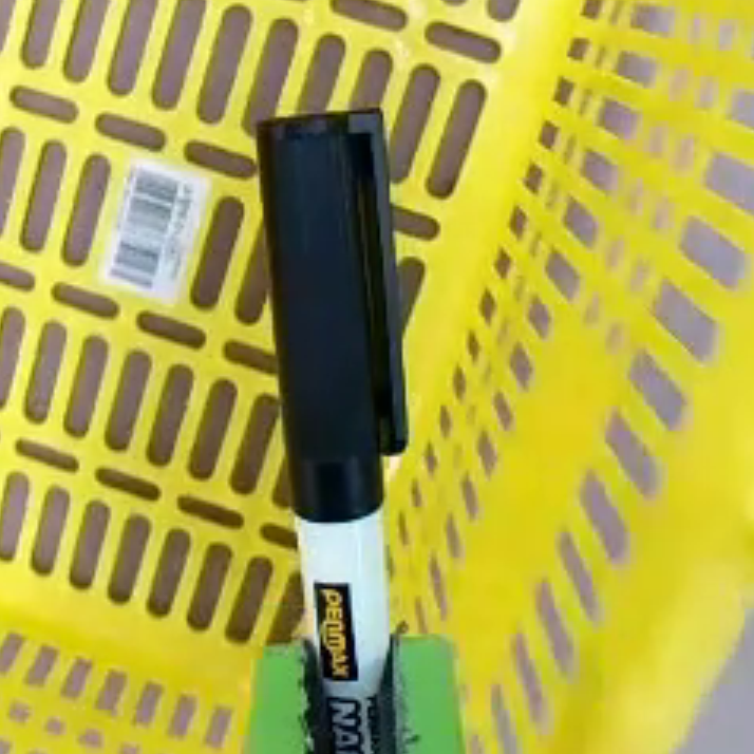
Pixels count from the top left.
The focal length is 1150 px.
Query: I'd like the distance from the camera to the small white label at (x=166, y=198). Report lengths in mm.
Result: 329 mm
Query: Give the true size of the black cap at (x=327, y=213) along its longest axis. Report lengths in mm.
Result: 48 mm
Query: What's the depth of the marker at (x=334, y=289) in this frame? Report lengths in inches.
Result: 5.1 in
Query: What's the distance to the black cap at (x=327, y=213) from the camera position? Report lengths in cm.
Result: 12.8 cm
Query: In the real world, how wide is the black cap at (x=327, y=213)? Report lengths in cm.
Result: 1.4 cm
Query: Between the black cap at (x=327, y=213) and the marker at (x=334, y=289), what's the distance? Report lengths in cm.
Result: 0.9 cm
